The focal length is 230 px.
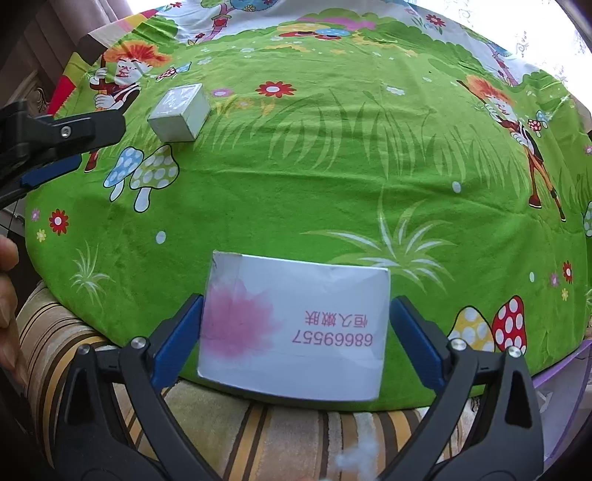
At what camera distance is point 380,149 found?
16.5 cm

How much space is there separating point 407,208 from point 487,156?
0.134 meters

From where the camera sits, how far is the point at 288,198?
15.2 centimetres

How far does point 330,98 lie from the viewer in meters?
0.188

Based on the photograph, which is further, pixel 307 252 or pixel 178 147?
pixel 178 147

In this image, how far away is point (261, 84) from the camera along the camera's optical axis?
0.661 feet

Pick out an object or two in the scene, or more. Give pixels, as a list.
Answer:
- striped cushion (296, 437)

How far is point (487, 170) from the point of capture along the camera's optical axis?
0.159 meters

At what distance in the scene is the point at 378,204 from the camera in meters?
0.148

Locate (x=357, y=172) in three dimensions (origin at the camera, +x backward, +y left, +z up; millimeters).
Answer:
(-158, -42, 41)

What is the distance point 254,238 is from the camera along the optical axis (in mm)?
144

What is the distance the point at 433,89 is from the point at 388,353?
0.280 metres

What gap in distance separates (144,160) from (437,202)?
0.257 m

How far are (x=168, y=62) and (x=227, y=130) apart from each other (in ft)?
0.839

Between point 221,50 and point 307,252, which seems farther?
point 221,50

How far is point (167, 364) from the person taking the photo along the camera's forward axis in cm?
6.2

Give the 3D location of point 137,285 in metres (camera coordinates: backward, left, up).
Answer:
(-0.133, 0.120, -0.041)

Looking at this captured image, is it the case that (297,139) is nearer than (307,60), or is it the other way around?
(297,139)
